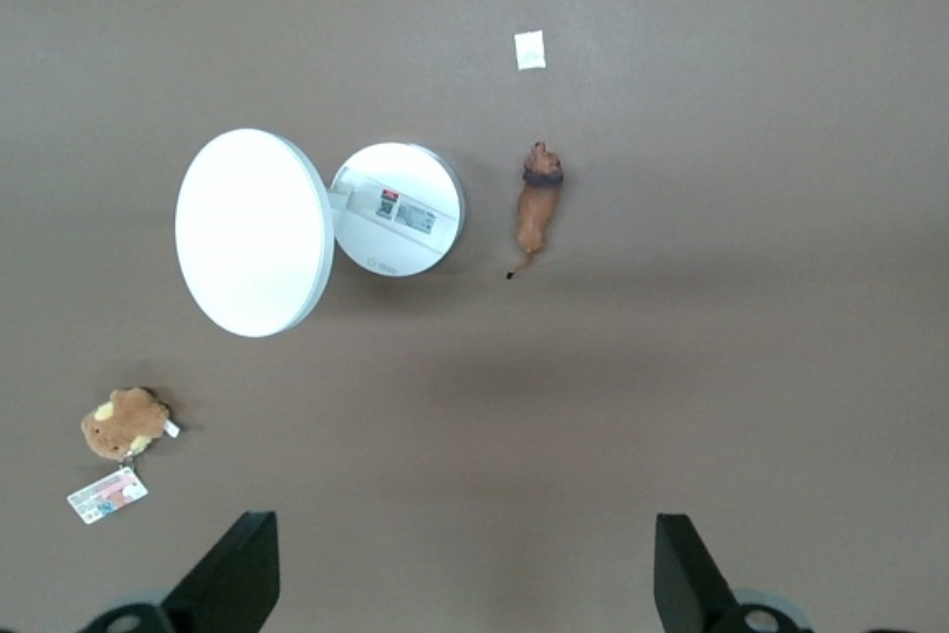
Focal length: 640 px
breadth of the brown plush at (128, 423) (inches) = 3
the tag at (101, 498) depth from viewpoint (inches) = 27
